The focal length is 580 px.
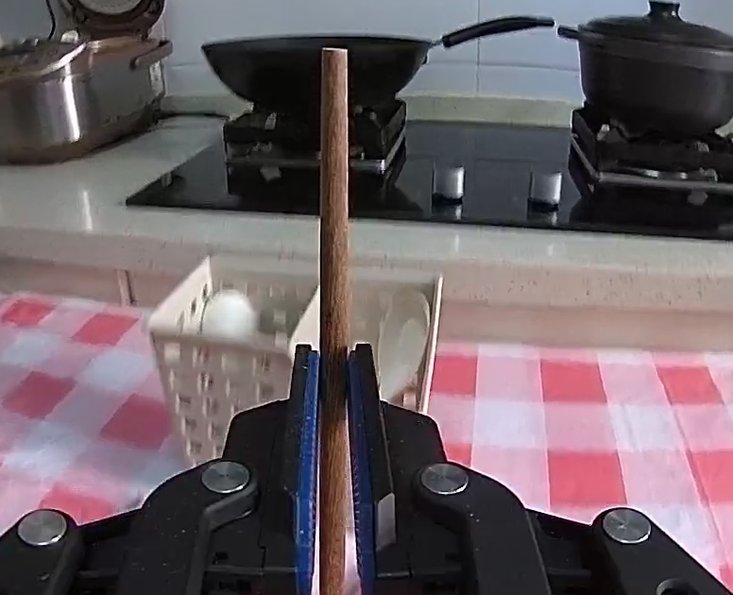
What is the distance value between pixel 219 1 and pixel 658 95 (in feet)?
2.631

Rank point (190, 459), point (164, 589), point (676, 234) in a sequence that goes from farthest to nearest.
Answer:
point (676, 234)
point (190, 459)
point (164, 589)

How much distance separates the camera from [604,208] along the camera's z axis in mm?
586

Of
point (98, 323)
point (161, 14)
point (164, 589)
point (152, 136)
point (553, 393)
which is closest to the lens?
point (164, 589)

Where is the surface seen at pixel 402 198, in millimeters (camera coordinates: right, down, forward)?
(39, -104, 610)

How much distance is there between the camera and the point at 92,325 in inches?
22.20

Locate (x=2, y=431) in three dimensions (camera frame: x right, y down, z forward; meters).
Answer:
(-0.299, 0.122, 0.411)

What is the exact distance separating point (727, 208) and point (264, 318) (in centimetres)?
54.2

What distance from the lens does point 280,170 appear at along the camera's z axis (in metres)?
0.696

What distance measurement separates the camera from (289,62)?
24.75 inches

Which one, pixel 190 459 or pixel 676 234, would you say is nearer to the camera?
pixel 190 459

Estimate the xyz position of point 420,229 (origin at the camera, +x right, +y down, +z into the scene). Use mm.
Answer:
(51, -64, 547)

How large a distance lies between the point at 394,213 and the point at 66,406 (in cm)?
35.8

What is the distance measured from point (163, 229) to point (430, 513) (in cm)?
52.1

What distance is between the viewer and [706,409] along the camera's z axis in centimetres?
43.3

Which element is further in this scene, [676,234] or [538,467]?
[676,234]

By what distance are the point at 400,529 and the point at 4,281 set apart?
71.4 cm

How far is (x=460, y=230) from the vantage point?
54.0 centimetres

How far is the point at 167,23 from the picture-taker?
3.315 ft

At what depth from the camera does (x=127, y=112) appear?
2.801 feet

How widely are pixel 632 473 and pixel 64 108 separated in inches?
33.07

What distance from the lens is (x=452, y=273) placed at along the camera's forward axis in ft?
1.617
